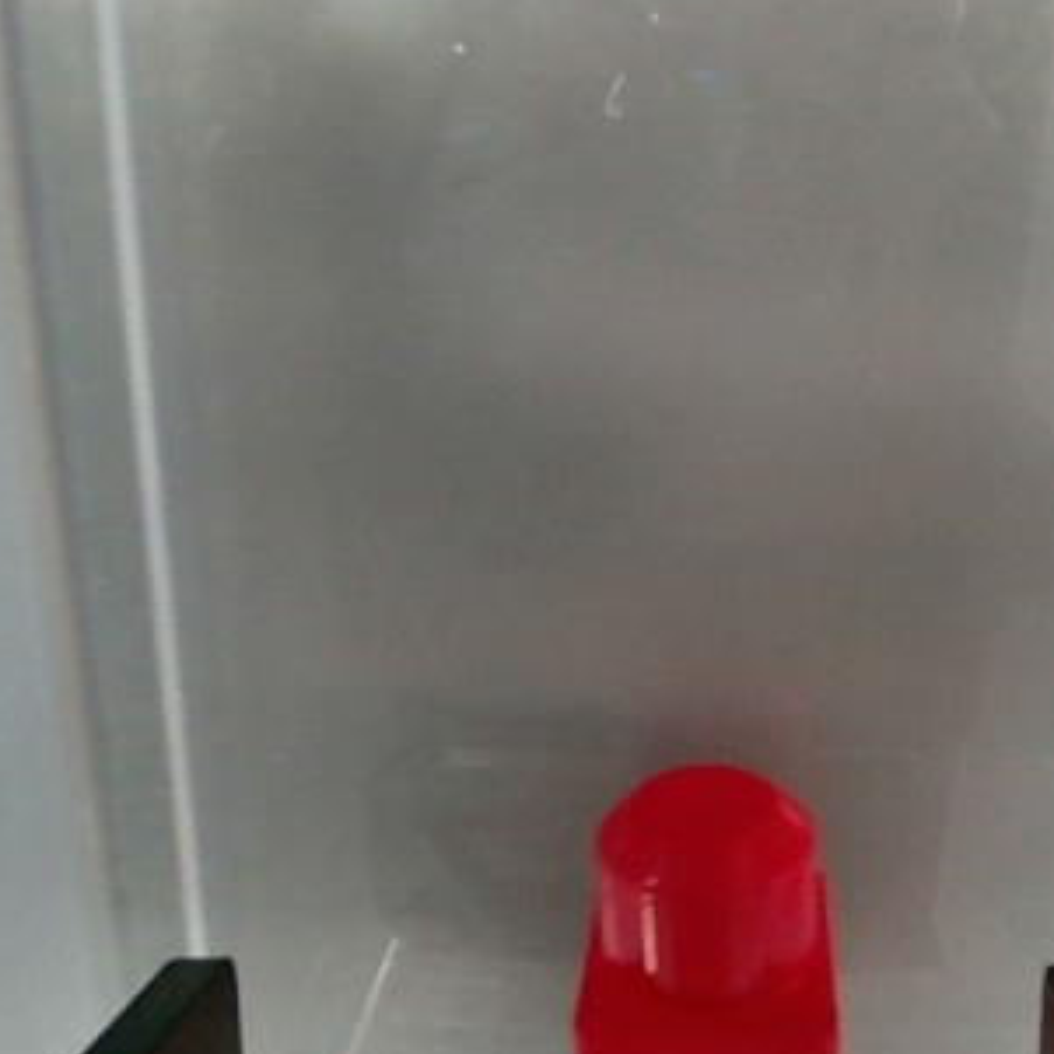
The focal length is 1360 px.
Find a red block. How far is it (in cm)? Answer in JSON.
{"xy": [705, 1027], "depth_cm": 15.6}
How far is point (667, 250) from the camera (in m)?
0.158
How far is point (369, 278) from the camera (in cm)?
16.0
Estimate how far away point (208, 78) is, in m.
0.152
